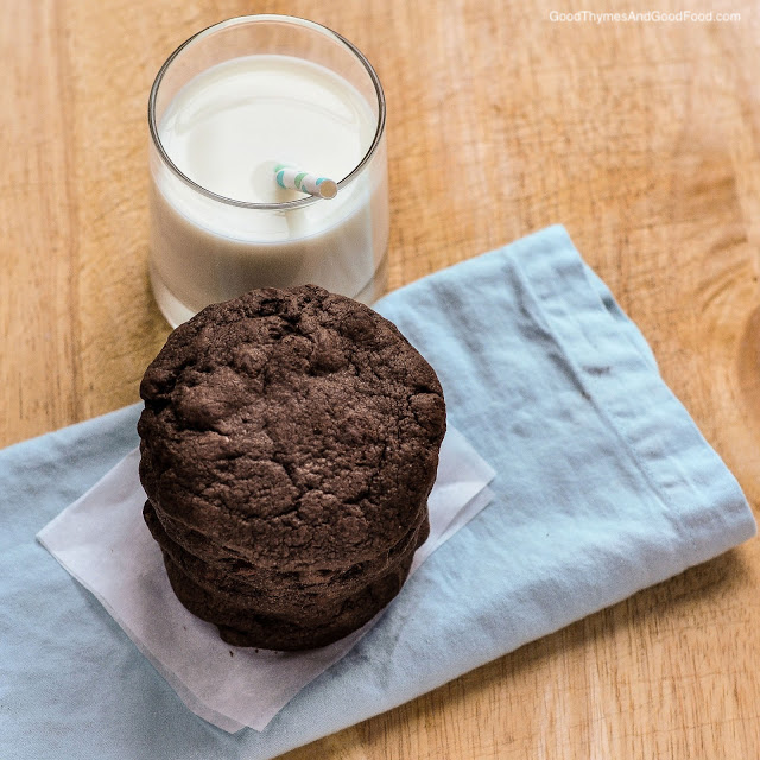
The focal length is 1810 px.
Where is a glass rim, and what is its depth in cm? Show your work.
Location: (261, 20)
Edge pixels: (147, 118), (382, 99)
Size in pixels = sqrt((382 - 147)^2 + (118 - 99)^2) = 236 px
Actual size ≈ 8.0 cm
Distance = focal length * actual size / size in pixels = 1810 * 8.0 / 236 = 61.4 cm
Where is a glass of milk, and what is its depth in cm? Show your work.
Location: (239, 156)
Edge pixels: (248, 289), (284, 16)
Size in pixels = sqrt((284 - 248)^2 + (289 - 16)^2) = 275 px
Actual size ≈ 9.3 cm
Distance = focal length * actual size / size in pixels = 1810 * 9.3 / 275 = 61.2 cm
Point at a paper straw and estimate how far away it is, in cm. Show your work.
Location: (304, 182)
Edge pixels: (274, 172), (336, 191)
Size in pixels = sqrt((336 - 274)^2 + (191 - 172)^2) = 65 px
Actual size ≈ 2.1 cm
Distance = focal length * actual size / size in pixels = 1810 * 2.1 / 65 = 58.5 cm
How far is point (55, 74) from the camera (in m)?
0.686
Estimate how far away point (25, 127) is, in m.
0.678
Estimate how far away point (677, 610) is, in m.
0.623
